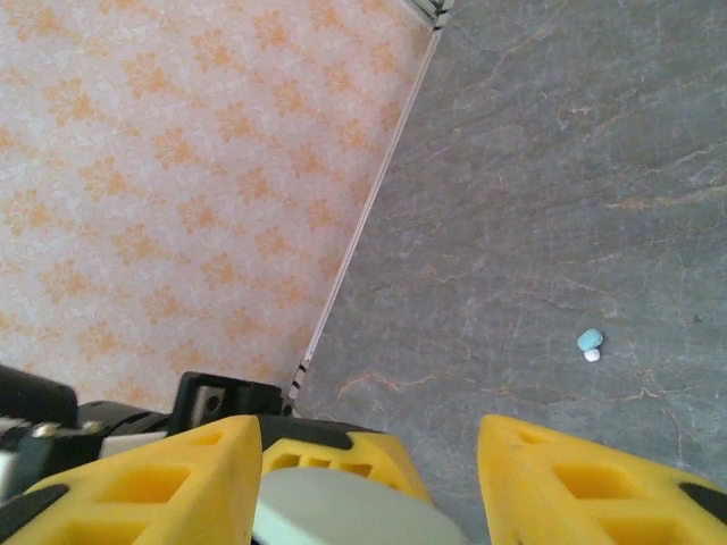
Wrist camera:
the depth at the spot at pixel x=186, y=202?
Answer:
63.0 cm
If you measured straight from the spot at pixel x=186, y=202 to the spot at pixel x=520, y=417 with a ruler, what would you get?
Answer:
51.2 cm
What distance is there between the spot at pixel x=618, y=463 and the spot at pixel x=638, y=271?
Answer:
36.0 cm
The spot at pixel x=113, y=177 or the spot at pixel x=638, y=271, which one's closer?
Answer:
The spot at pixel x=638, y=271
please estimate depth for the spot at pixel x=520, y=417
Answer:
41.5 cm
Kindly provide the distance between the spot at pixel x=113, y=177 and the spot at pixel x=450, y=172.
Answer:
44.0 cm
